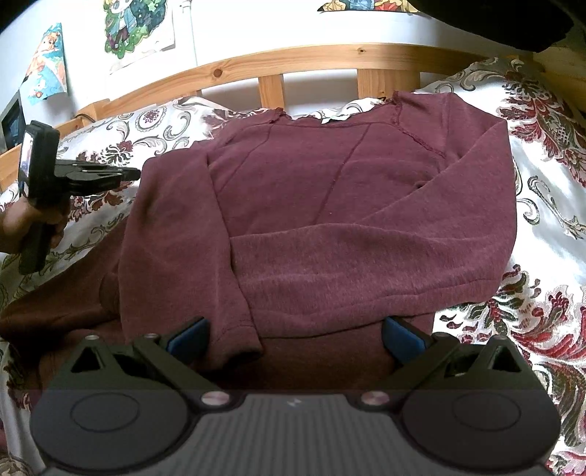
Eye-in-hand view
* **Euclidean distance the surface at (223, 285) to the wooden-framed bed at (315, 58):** 45.3cm
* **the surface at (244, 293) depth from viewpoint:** 17.2cm
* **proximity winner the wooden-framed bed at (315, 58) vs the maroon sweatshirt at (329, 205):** the maroon sweatshirt
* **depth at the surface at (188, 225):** 23.5cm
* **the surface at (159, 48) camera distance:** 47.1cm
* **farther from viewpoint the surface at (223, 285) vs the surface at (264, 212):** the surface at (264, 212)
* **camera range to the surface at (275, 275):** 18.3cm
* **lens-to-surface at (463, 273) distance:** 14.8cm
